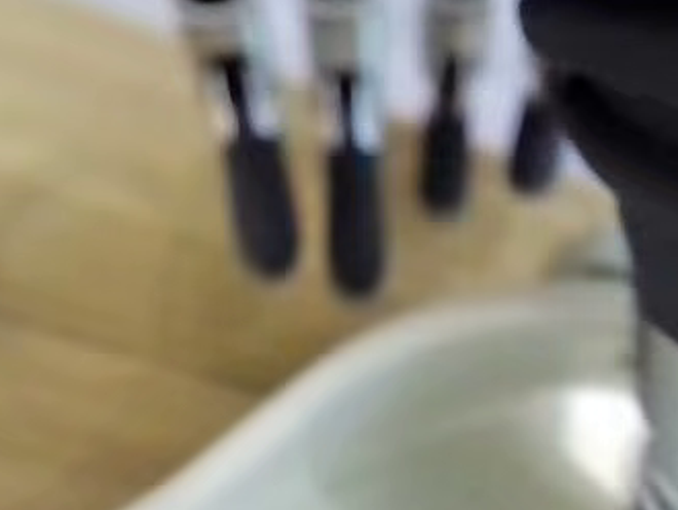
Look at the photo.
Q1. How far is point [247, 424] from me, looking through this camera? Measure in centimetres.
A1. 18.4 cm

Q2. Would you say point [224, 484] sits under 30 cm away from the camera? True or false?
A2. True

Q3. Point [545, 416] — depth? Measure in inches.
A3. 7.6 in

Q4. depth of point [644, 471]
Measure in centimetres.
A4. 11.4 cm

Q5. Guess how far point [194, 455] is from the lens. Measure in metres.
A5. 0.201 m

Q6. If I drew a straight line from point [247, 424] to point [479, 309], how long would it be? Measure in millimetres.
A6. 72 mm

